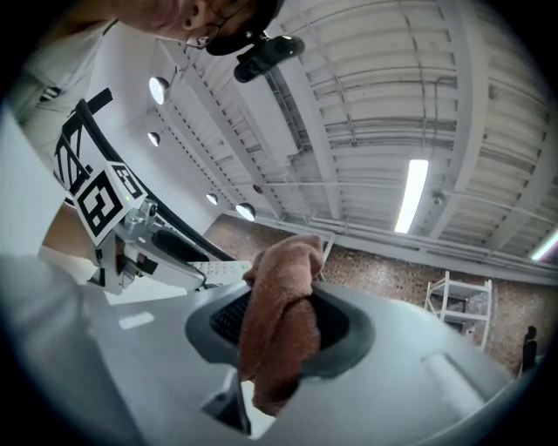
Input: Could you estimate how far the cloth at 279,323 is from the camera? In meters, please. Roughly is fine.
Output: About 0.07 meters.
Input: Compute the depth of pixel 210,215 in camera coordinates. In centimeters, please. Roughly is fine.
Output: About 588 centimeters.
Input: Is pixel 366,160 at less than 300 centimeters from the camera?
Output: Yes.
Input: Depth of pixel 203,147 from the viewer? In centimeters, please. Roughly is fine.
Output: About 370 centimeters.
